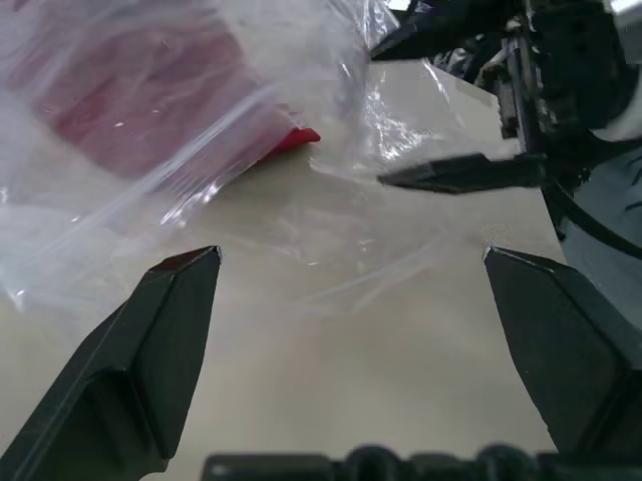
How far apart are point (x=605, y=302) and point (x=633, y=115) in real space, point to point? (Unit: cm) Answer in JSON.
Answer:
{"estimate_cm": 14.1}
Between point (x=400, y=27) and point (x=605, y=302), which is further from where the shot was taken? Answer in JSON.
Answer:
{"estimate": "point (x=400, y=27)"}
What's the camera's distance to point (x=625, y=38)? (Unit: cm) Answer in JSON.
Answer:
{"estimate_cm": 16.1}
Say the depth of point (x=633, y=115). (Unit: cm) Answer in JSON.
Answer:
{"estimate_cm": 16.6}
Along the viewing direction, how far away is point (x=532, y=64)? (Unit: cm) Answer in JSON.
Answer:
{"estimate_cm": 17.5}
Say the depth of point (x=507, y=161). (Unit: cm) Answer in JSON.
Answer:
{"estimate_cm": 18.3}
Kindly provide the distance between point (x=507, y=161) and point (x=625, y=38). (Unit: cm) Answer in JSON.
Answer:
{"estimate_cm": 6.5}
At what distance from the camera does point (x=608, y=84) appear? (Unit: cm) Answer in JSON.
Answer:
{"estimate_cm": 16.7}
